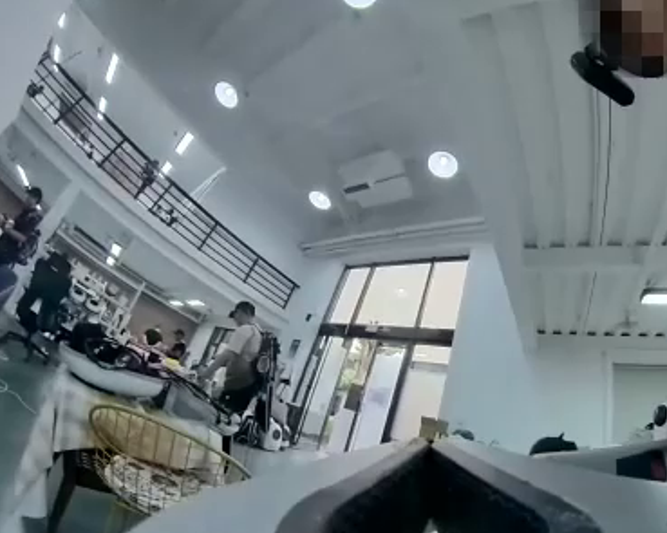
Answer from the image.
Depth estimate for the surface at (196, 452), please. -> About 89.0 centimeters.
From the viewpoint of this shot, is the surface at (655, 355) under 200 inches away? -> Yes.
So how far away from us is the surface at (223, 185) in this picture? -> About 701.6 centimeters.
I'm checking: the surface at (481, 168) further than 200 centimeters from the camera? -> No.
